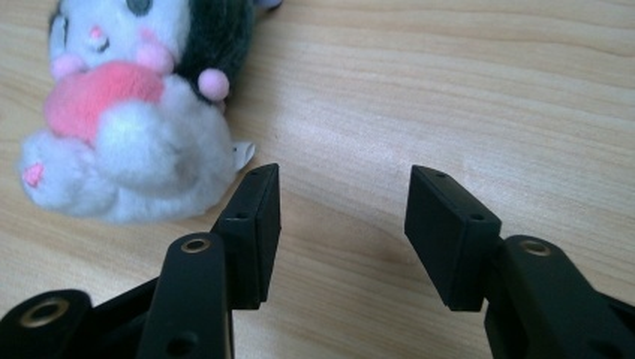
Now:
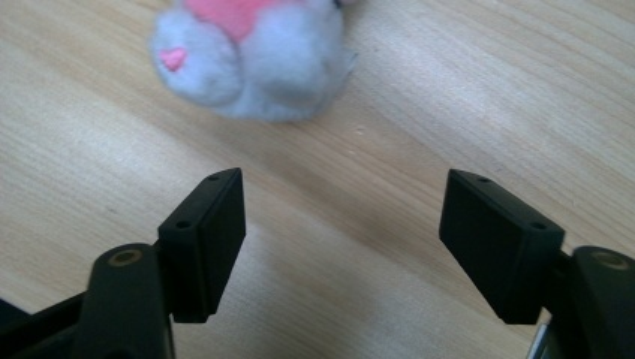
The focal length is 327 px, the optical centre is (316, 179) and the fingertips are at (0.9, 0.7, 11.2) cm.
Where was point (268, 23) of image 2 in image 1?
[108, 121]
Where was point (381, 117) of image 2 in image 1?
[293, 196]
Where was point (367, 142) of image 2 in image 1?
[285, 224]
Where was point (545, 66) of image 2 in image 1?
[439, 114]
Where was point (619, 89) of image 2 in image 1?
[517, 117]
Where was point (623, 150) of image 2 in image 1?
[549, 171]
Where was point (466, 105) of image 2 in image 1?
[376, 165]
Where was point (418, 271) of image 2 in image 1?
out of view
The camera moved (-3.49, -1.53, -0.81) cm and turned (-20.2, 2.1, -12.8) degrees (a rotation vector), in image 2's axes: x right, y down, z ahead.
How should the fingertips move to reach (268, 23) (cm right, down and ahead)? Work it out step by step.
In image 1: (108, 121)
Lens distortion: small
Without the rotation = (108, 121) rotated by (20.2, -2.1, 12.8) degrees = (89, -74)
Disparity in x = 89 - 268 = -179 px
Pixels from centre = 89 - 316 = -227 px
Depth = (focal length · move right - pixels from centre · move ahead) / disparity = (327 · (-3.49) - (-227) · (-0.81)) / (-179) = (-1141.23 - 183.87) / (-179) = -1325.1 / (-179) = 7.4 cm
Right of the camera = (x - centre x) · depth / focal length = (268 - 316) · 7.4 / 327 = -1.1 cm
Down from the camera = (y - centre y) · depth / focal length = (23 - 179) · 7.4 / 327 = -3.5 cm
Offset = (right, down, depth) - fingertips = (-1.1, -3.5, 7.4) - (0.9, 0.7, 11.2) = (-2.0, -4.2, -3.8) cm
Between the fingers? no
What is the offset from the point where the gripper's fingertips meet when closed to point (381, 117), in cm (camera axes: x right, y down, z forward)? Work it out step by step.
In image 1: (293, 196)
Lens distortion: small
Without the rotation = (293, 196) rotated by (20.2, -2.1, 12.8) degrees = (290, 71)
Disparity in x = 290 - 381 = -91 px
Pixels from centre = 290 - 316 = -26 px
Depth = (focal length · move right - pixels from centre · move ahead) / disparity = (327 · (-3.49) - (-26) · (-0.81)) / (-91) = (-1141.23 - 21.06) / (-91) = -1162.29 / (-91) = 12.8 cm
Right of the camera = (x - centre x) · depth / focal length = (381 - 316) · 12.8 / 327 = 2.5 cm
Down from the camera = (y - centre y) · depth / focal length = (117 - 179) · 12.8 / 327 = -2.4 cm
Offset = (right, down, depth) - fingertips = (2.5, -2.4, 12.8) - (0.9, 0.7, 11.2) = (1.6, -3.1, 1.6) cm
Between the fingers? no
